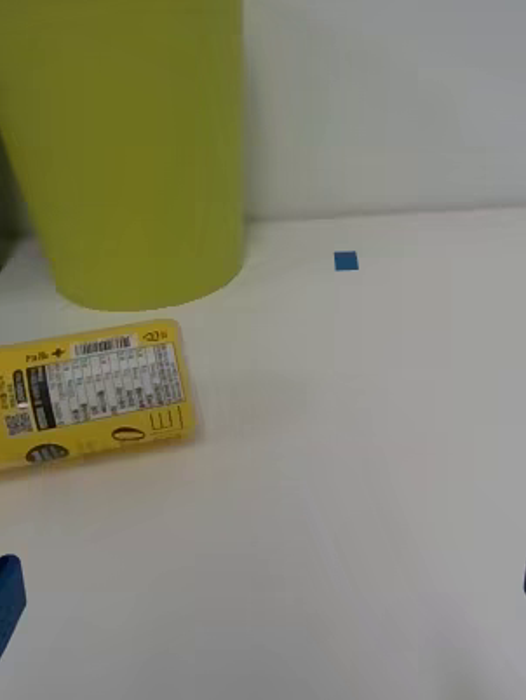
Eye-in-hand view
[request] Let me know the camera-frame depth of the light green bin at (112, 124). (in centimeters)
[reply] 43.4
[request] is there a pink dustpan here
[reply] No.
